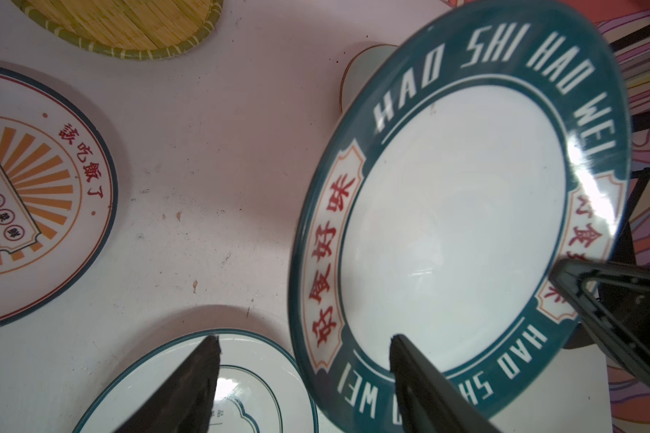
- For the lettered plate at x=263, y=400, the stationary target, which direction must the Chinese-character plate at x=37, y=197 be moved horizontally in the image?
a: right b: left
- a
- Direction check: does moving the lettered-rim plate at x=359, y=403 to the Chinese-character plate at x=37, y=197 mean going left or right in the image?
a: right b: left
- b
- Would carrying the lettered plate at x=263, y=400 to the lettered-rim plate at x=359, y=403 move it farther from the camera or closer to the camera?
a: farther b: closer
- b
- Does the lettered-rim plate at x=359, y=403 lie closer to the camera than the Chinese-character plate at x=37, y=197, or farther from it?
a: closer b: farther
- a
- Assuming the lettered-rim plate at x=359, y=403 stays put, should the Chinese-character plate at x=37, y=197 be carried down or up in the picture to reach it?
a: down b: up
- a
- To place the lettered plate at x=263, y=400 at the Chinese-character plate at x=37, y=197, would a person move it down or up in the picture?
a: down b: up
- b
